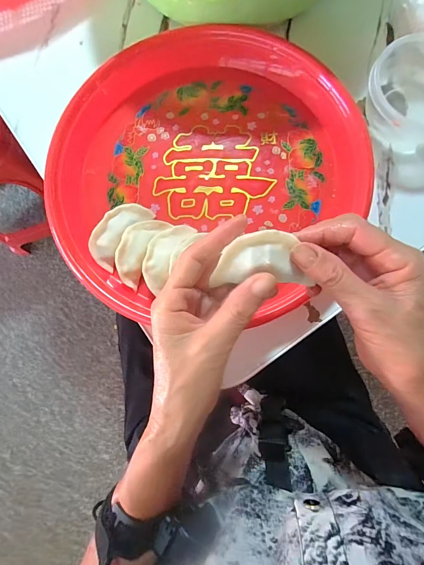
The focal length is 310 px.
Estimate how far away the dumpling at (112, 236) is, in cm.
32.2
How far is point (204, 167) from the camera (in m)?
0.305
